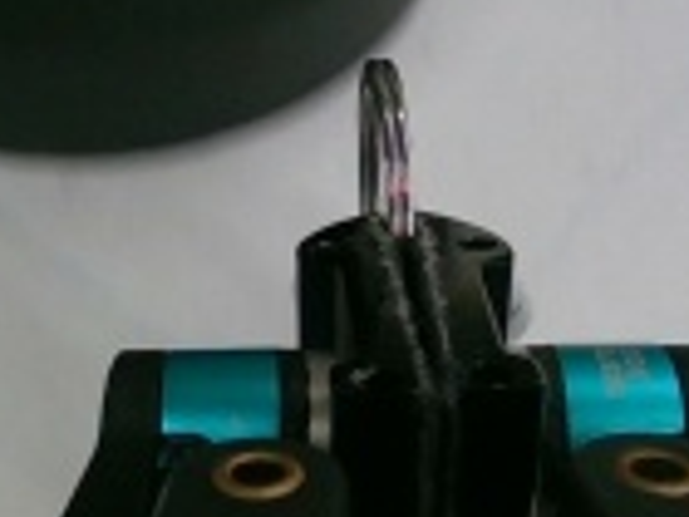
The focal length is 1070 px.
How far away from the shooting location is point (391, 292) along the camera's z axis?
9.9 cm

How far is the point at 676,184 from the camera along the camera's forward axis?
0.21m

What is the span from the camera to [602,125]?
214 mm

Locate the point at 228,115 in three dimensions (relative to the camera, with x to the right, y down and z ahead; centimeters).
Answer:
(-2.1, -2.5, 19.5)

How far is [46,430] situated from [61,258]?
1.25 inches

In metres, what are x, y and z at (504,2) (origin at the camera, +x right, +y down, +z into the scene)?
(0.033, -0.052, 0.229)

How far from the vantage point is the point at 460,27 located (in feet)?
0.73

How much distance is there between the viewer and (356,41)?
0.20 metres

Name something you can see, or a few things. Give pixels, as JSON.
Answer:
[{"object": "metal ring", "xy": [386, 150]}]

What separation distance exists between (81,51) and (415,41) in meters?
0.07

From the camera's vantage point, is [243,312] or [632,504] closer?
[632,504]

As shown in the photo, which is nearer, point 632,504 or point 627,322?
point 632,504

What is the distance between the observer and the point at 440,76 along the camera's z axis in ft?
0.71

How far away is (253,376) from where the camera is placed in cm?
9.4

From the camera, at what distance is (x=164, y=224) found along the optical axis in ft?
0.62

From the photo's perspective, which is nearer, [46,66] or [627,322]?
[46,66]

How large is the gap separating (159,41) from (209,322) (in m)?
0.05
